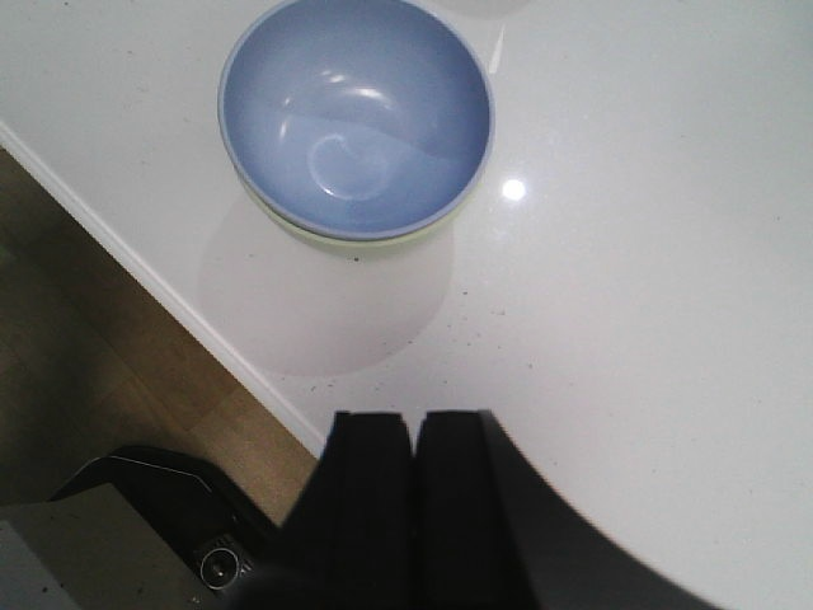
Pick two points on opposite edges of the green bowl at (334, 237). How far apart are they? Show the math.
Physical size ≈ 13.4 cm
Opposite edges: (220, 122), (490, 122)
Size in the image = 490 - 220 = 270 px
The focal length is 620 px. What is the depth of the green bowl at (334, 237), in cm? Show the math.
Distance = focal length × physical size / size in the image = 620 × 13.4 / 270 = 30.8 cm
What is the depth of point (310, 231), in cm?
29.8
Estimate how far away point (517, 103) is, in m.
0.41
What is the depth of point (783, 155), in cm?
39.7
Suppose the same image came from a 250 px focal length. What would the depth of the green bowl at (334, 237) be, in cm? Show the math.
Distance = focal length × physical size / size in the image = 250 × 13.4 / 270 = 12.4 cm
